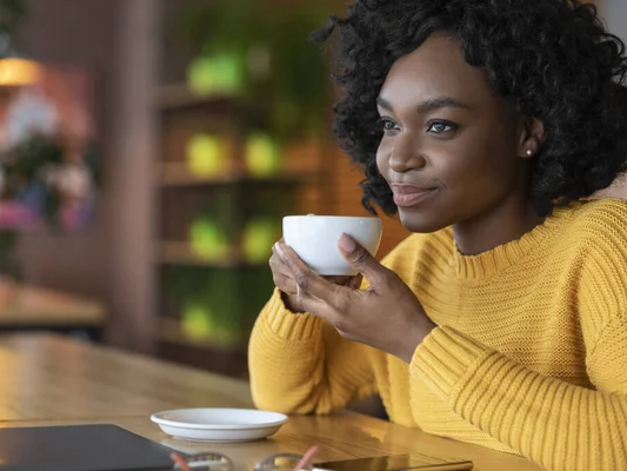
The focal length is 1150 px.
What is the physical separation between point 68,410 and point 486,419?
25.5 inches

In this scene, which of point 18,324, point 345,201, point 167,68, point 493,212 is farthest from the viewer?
point 167,68

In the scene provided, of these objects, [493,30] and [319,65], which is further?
[319,65]

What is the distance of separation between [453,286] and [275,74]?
368 cm

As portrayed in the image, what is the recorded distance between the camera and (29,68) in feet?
18.6

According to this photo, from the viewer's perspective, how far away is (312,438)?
57.6 inches

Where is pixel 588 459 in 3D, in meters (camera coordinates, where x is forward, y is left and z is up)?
(1.22, -0.29, -0.24)

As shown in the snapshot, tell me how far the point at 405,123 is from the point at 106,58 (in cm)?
556

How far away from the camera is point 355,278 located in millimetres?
1417

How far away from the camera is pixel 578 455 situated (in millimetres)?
1219

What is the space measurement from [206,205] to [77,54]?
58.6 inches

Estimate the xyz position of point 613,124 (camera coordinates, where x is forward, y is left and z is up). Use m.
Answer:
(1.53, -0.40, 0.15)

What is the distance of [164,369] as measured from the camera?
2.12 metres

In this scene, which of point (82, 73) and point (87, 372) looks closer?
point (87, 372)

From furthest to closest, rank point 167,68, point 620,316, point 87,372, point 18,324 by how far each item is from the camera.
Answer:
1. point 167,68
2. point 18,324
3. point 87,372
4. point 620,316

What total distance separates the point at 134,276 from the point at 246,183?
145cm

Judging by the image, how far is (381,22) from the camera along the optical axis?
1.60 m

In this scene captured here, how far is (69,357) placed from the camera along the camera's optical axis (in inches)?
90.7

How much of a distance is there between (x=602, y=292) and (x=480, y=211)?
0.75ft

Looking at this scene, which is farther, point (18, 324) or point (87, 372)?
point (18, 324)

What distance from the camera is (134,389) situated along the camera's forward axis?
6.10ft

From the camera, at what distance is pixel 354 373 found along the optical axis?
179 centimetres

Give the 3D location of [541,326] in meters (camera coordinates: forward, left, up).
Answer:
(1.46, -0.29, -0.12)
